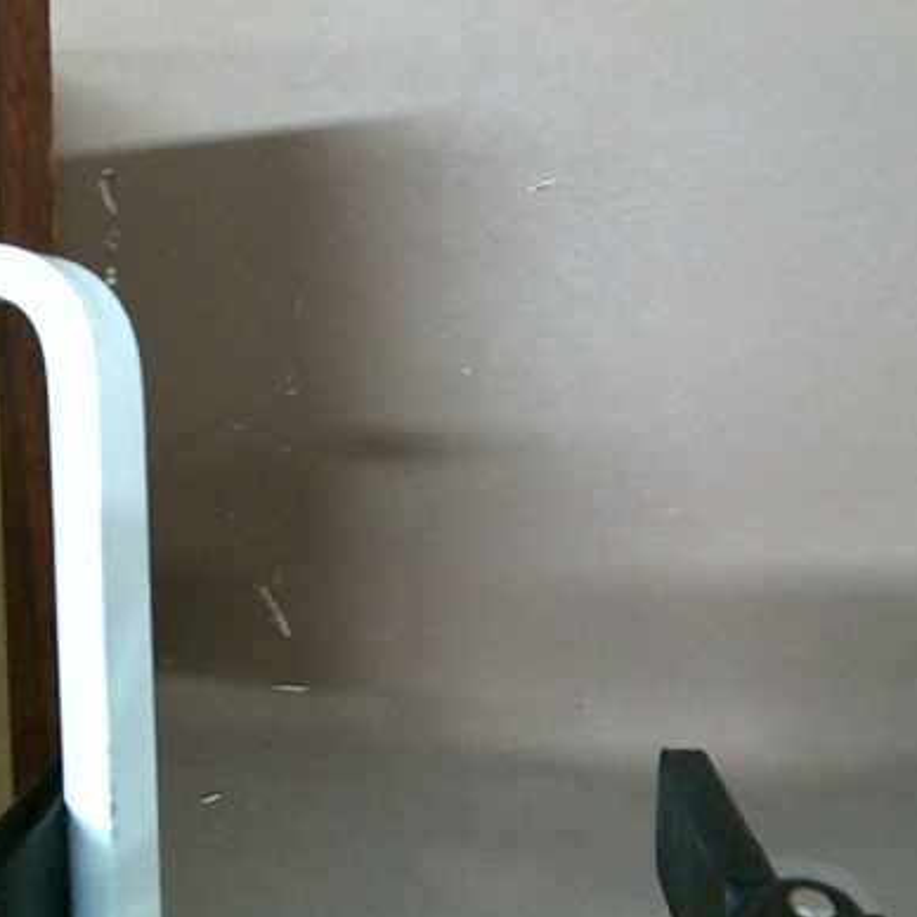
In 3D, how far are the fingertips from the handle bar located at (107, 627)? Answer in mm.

65

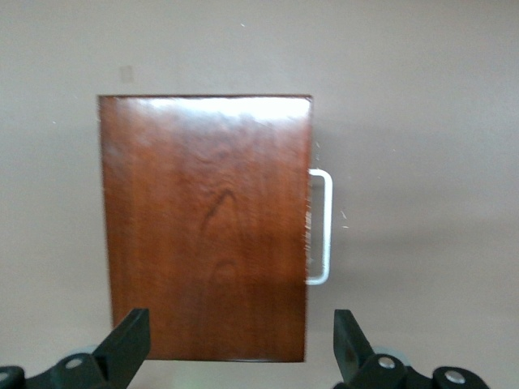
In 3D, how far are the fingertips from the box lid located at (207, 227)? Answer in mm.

235

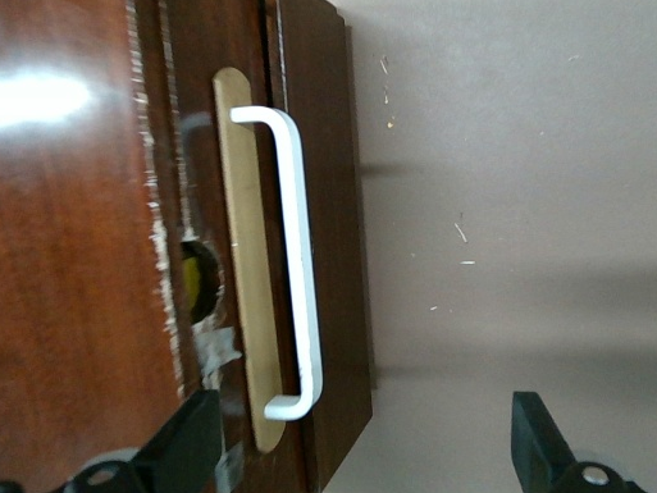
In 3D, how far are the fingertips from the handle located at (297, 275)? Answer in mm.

96

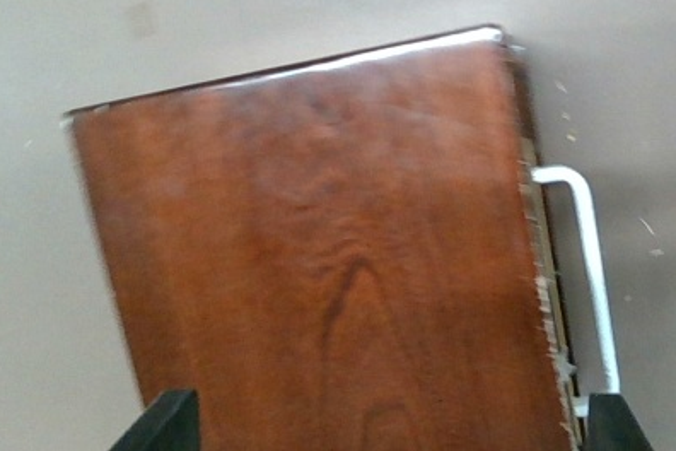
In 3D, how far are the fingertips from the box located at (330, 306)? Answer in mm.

225

